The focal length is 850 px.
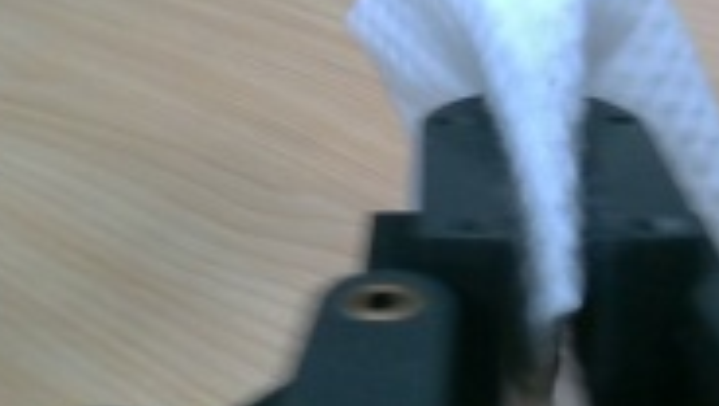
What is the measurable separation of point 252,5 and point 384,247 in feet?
1.03

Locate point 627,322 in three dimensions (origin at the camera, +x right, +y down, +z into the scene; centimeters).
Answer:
(2.4, 1.1, 7.5)

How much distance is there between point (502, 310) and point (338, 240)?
0.18 metres

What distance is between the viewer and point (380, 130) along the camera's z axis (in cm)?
28.9

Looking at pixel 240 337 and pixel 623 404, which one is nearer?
pixel 623 404

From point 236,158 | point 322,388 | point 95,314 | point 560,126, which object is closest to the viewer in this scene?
point 322,388

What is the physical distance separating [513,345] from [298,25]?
0.939 feet

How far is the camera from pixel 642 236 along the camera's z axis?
2.84 inches

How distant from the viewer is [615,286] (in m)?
0.07

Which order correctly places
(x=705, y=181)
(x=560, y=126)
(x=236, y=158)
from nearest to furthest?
(x=560, y=126)
(x=705, y=181)
(x=236, y=158)

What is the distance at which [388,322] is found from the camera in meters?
0.07

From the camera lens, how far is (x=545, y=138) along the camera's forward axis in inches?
3.44

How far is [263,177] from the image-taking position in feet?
0.95

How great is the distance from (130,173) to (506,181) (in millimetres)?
244

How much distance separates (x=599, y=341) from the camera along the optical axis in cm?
7.6

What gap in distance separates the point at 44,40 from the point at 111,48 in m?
0.04

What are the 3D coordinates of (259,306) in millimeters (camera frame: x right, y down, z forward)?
(-27, 29, 248)

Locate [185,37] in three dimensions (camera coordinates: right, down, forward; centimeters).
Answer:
(-7.4, -7.2, 36.9)

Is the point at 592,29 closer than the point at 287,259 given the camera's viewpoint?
Yes

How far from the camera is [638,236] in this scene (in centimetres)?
7.2

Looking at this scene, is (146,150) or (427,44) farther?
(146,150)

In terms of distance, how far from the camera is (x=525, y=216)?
83 mm
